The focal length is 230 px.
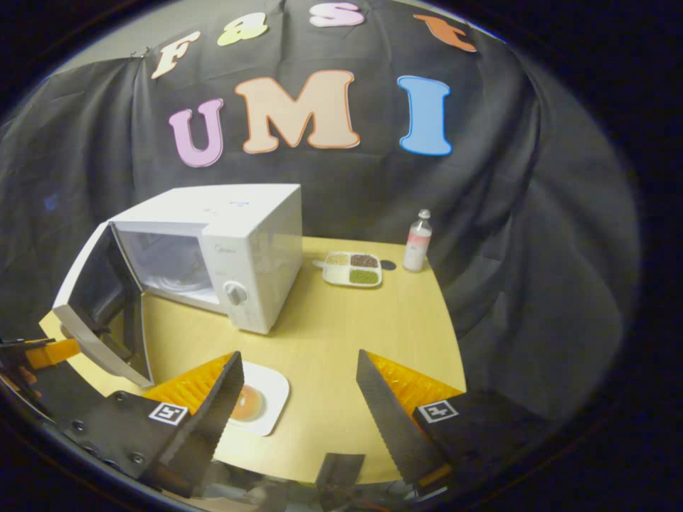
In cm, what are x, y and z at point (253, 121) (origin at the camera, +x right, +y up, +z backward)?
(-25.3, 48.8, -56.1)

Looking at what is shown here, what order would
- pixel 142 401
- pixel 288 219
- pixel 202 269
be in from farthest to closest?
1. pixel 202 269
2. pixel 288 219
3. pixel 142 401

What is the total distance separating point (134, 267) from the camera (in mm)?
420

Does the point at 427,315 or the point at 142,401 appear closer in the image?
the point at 142,401

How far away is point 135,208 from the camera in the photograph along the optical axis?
426 mm

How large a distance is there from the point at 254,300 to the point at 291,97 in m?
0.65

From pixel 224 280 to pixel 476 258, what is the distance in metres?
0.87

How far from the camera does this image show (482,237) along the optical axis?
750 mm

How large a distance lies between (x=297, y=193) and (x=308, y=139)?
0.25 m

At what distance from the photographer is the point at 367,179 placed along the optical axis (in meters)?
0.67

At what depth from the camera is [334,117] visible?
1.817 ft

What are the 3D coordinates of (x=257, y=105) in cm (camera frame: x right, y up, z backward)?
(-23.2, 53.9, -52.3)

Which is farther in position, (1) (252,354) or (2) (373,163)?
(2) (373,163)

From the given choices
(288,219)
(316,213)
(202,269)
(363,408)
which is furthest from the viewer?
(316,213)

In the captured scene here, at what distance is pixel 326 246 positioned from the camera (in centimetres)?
77.4

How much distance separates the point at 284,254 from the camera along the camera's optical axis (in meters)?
0.47

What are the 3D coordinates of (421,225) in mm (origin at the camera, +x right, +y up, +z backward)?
(222, 93, -593)

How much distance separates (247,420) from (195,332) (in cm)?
26.7

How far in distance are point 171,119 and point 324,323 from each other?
1.00 m

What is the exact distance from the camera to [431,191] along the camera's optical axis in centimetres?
67.3

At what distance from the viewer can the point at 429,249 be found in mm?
786

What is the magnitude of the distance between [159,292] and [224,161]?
54.0cm

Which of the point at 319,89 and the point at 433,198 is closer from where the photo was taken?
the point at 319,89
